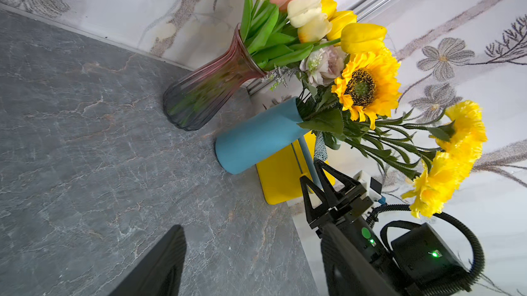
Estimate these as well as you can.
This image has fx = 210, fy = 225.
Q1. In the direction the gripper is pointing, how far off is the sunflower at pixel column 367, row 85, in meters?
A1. 0.199 m more.

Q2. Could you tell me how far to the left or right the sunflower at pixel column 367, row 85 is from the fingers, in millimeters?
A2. Roughly 152 mm to the right.

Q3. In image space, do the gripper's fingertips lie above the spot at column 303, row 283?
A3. Yes.

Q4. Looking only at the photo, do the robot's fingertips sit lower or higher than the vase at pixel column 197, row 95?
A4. The robot's fingertips are lower in the photo.

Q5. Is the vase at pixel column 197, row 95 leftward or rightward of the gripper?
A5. The vase at pixel column 197, row 95? left.

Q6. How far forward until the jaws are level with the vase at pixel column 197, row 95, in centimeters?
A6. Roughly 29.1 cm.

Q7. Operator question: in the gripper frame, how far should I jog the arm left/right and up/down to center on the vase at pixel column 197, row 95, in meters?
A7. Shift 0.096 m to the left and 0.049 m down.

